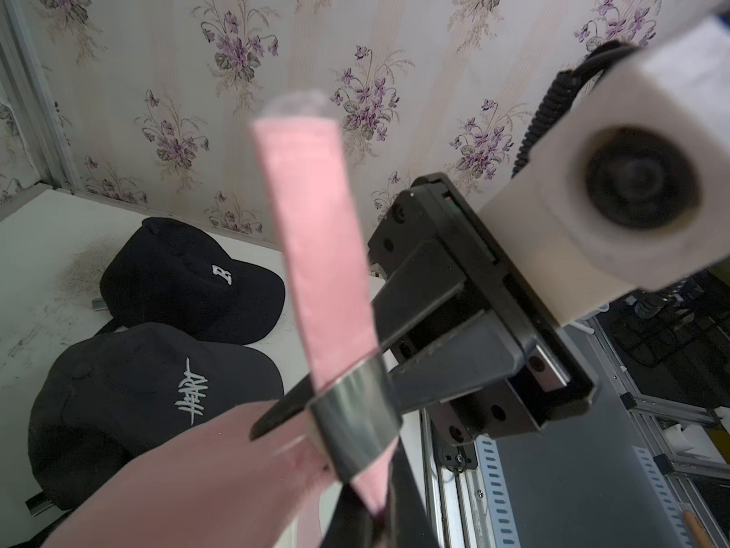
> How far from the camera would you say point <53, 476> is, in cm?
About 31.5 cm.
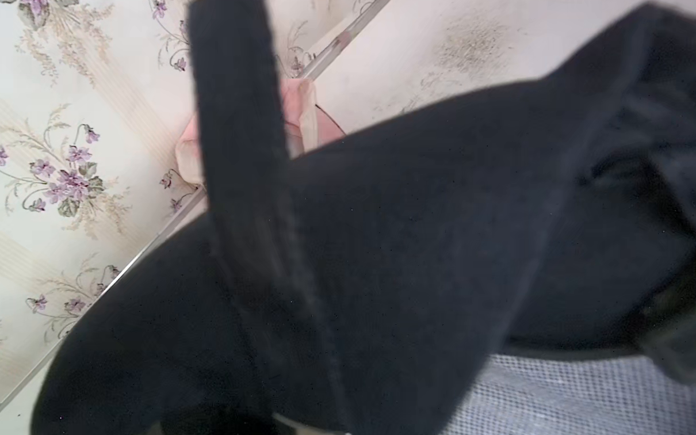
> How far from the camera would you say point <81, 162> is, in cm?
About 40.3 cm.
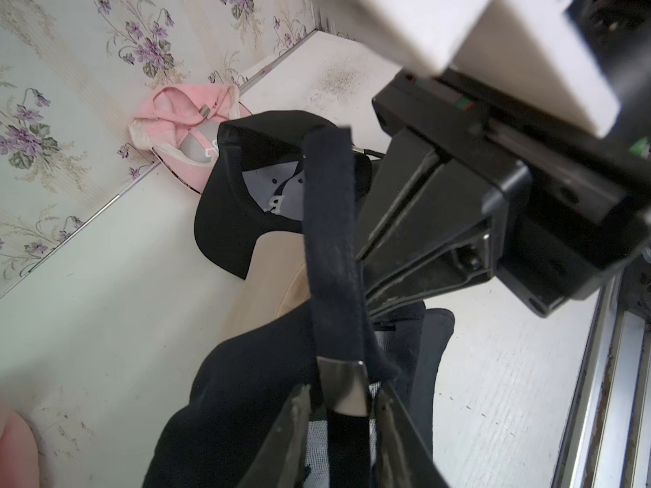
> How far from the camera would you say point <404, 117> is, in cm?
About 10.1 cm.
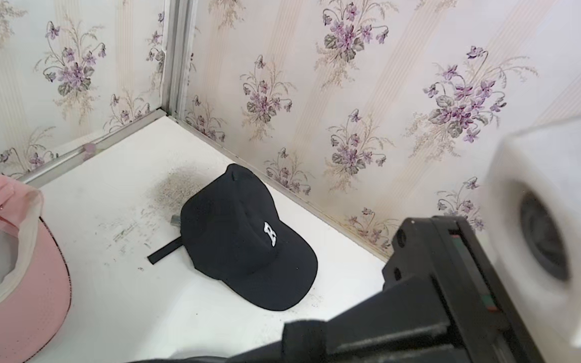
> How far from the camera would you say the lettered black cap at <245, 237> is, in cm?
About 49.5 cm.
